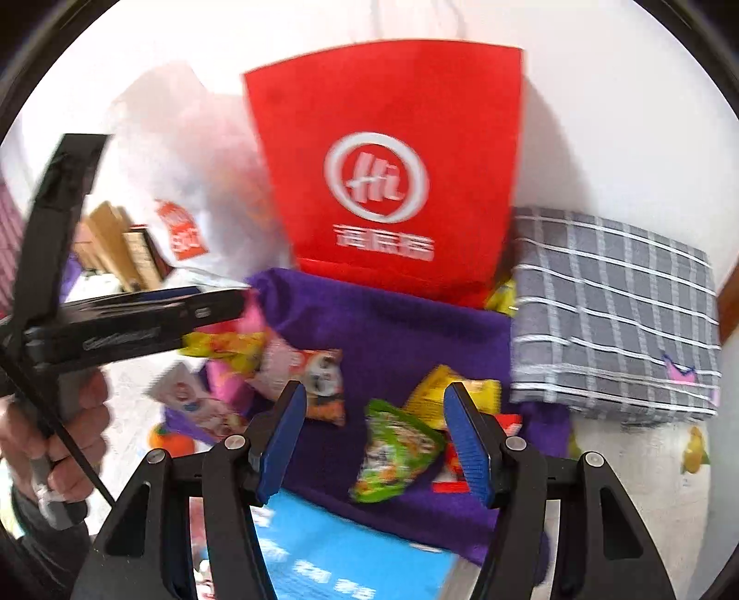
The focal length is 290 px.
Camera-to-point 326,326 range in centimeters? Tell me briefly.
Looking through the camera, point 326,326 is about 31.2 centimeters away.

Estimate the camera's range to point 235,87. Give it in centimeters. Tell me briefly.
From the viewpoint of this photo, point 235,87 is 26.1 centimeters away.

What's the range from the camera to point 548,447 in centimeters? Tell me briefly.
The z-distance from the camera to point 548,447 is 17.2 centimeters.

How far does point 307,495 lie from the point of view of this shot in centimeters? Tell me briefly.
The estimated depth of point 307,495 from the camera is 16.5 centimeters.

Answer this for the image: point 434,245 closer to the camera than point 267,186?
Yes.

